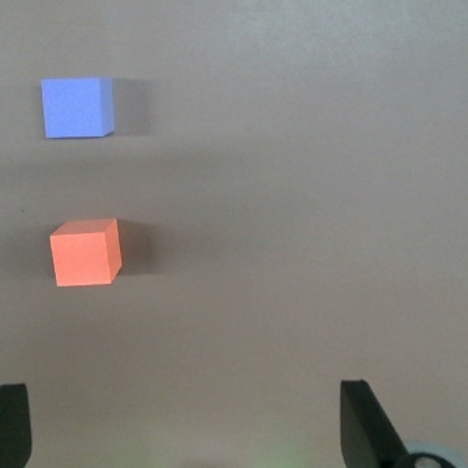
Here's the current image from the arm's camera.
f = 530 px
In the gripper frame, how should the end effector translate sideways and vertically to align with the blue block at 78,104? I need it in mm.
131mm to the left, 112mm up
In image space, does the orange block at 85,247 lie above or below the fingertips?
above
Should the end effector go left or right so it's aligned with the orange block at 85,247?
left
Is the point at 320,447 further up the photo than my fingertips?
no
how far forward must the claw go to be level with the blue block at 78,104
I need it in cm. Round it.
about 39cm
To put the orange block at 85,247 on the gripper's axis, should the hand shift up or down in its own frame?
down
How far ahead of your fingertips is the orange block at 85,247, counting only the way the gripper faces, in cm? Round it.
about 42cm
